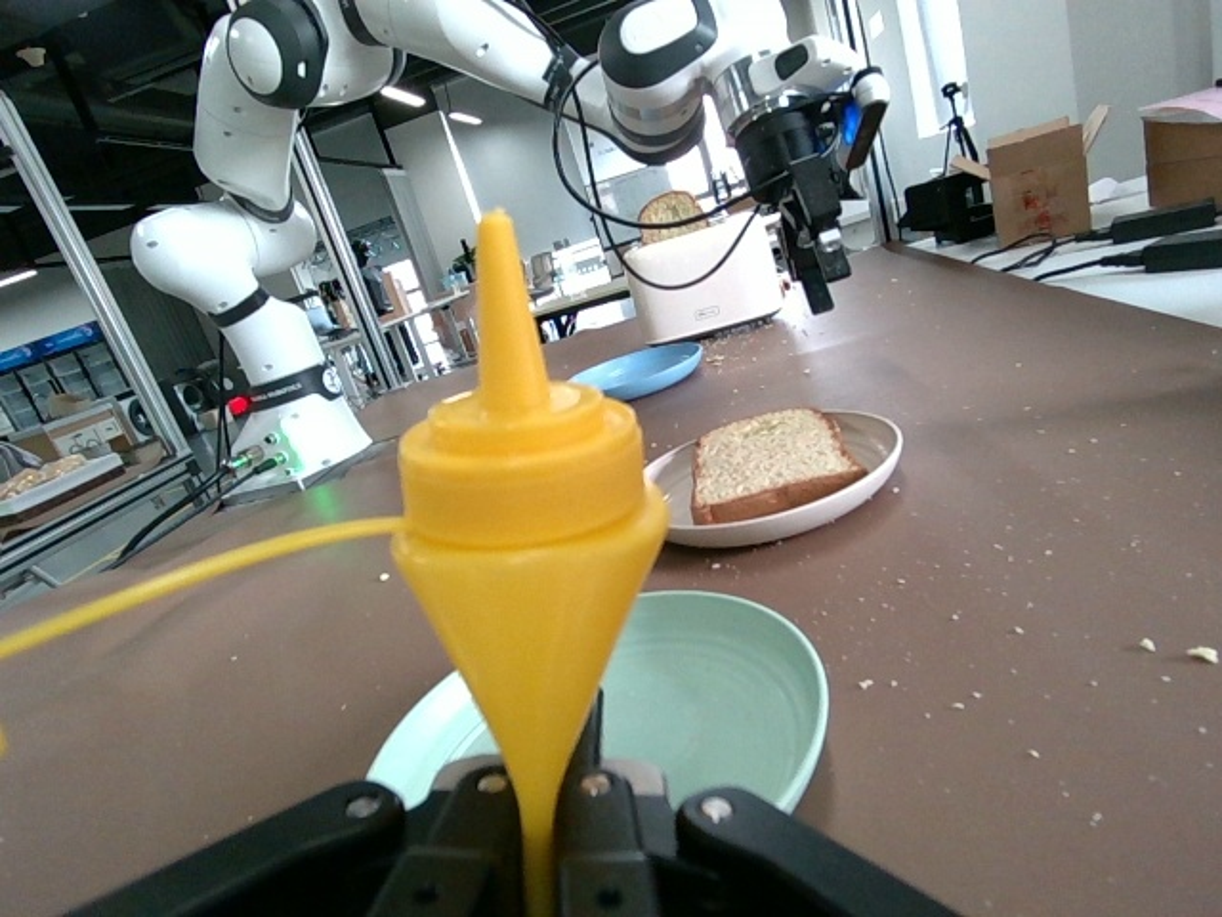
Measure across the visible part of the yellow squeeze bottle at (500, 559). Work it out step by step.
Real span ≈ 3.7 cm
Edges: (403, 530), (632, 599)
Span in pixels = √((632 - 403)² + (599 - 530)²) = 239 px
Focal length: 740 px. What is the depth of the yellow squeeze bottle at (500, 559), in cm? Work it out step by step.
Distance from the camera = focal length · real span / span in pixels = 740 · 3.7 / 239 = 11.5 cm
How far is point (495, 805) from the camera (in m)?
0.11
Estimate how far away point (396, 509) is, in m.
0.80
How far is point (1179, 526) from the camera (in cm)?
35.6
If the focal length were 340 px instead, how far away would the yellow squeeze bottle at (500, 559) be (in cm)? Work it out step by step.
Distance from the camera = focal length · real span / span in pixels = 340 · 3.7 / 239 = 5.3 cm
